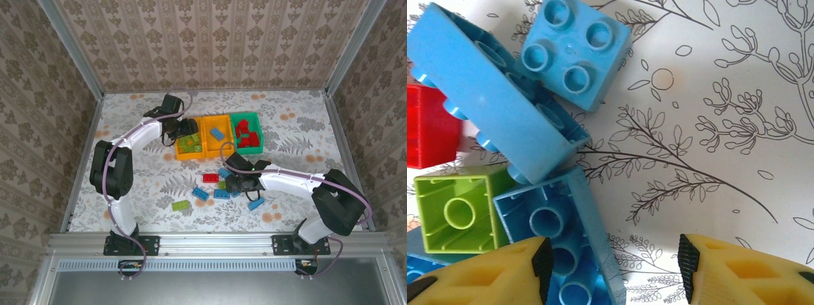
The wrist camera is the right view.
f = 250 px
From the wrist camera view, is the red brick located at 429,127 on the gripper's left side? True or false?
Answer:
true
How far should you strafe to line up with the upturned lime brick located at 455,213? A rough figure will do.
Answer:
left: 7 cm
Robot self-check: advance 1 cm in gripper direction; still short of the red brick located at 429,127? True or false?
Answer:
true
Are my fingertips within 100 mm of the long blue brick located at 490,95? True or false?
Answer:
true
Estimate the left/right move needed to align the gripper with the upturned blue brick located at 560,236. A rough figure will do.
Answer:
left: 2 cm
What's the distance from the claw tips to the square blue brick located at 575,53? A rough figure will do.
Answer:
7 cm
